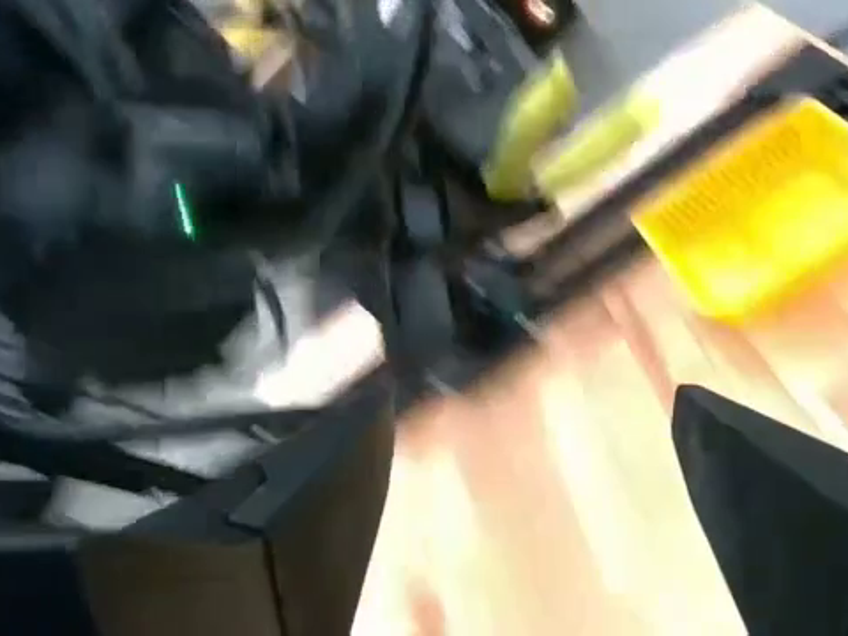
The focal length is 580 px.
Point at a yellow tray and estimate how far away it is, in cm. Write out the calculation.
Pixel: (794, 195)
Edges: (733, 137), (827, 270)
Span in the image = √((827 − 733)² + (270 − 137)²) = 163 px
Real span ≈ 12.4 cm
Depth = focal length × real span ÷ span in the image = 580 × 12.4 ÷ 163 = 44.1 cm
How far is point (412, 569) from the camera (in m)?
0.507
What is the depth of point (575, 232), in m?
0.559
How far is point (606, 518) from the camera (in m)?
0.426
